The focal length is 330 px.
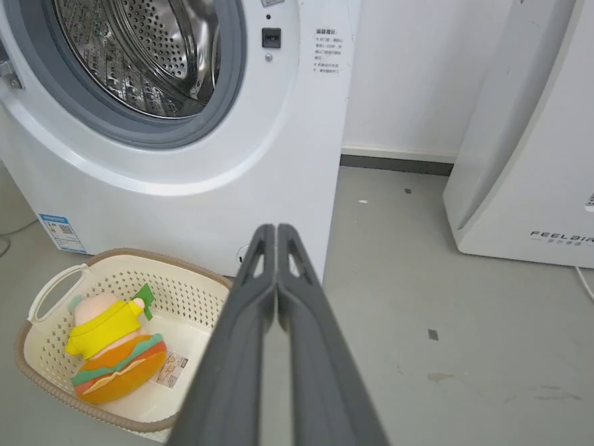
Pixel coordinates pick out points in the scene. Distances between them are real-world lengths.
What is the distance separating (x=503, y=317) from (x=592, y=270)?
275mm

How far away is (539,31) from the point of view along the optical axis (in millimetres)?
502

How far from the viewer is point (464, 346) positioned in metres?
0.62

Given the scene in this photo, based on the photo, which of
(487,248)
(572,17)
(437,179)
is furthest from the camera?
(437,179)

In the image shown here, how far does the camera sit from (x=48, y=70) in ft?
1.47

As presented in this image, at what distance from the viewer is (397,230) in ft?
2.77

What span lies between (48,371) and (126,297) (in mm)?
164

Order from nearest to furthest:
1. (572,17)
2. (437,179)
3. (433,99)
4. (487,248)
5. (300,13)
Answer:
(300,13)
(572,17)
(487,248)
(433,99)
(437,179)

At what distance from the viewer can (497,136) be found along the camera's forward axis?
626 millimetres

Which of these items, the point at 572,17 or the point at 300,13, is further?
the point at 572,17

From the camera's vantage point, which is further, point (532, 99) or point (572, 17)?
point (532, 99)

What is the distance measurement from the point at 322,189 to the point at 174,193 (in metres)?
0.25

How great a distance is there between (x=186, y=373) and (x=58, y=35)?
1.910ft

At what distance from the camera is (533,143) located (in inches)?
22.16

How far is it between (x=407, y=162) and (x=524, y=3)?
49.2 centimetres

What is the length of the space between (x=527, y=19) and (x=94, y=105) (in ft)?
2.34

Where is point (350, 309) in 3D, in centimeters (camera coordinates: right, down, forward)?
(10.4, 17.1, 67.2)

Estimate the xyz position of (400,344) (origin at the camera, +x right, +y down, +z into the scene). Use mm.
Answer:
(187, 222, 622)

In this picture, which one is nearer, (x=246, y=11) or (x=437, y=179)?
(x=246, y=11)

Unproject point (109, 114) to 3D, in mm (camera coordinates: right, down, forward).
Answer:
(-308, -178, 509)

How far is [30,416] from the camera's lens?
19.29 inches

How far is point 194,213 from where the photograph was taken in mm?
569

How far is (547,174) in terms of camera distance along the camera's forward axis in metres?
0.59
